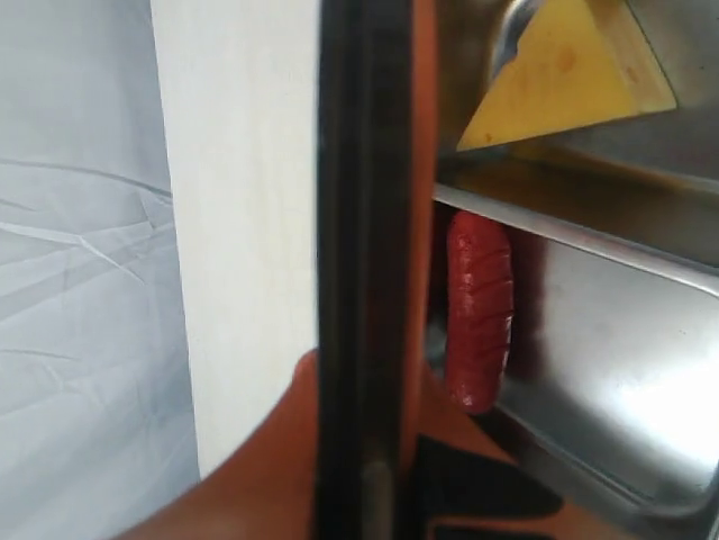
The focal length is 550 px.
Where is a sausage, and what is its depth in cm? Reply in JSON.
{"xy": [480, 298], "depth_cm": 22.9}
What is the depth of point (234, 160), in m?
0.43
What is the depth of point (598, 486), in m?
0.23
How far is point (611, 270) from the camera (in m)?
0.21
